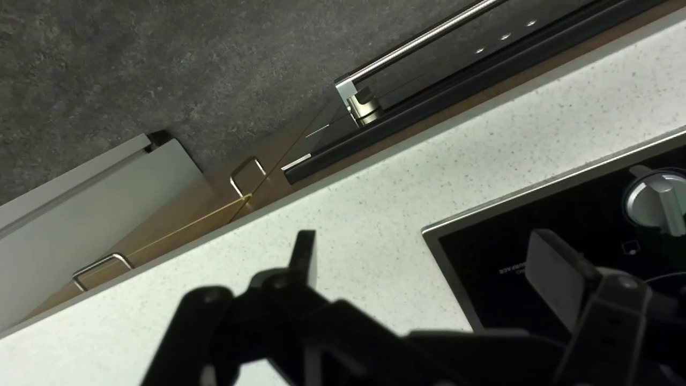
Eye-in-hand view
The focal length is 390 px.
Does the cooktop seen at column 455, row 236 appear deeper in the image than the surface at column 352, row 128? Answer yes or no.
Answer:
No
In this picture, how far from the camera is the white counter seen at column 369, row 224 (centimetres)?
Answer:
33.7 centimetres
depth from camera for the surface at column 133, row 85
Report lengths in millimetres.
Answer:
1268 millimetres
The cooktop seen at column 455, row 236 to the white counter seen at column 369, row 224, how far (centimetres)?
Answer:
7.2 centimetres
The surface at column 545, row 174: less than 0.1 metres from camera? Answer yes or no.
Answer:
No
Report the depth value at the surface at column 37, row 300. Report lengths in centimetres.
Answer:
75.6 centimetres
